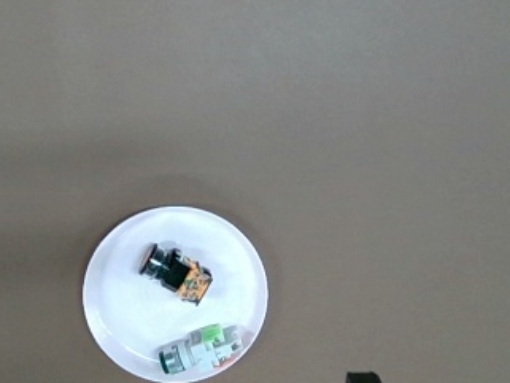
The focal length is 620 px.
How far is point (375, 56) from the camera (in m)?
0.608
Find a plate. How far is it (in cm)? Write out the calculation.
Pixel: (132, 315)
Opposite edges: (83, 295), (267, 295)
Size in pixels = 267 - 83 = 184 px
Physical size ≈ 18.6 cm
Distance from the camera = focal length * physical size / size in pixels = 620 * 18.6 / 184 = 62.7 cm
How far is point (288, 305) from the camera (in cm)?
64.0
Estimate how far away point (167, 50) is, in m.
0.599
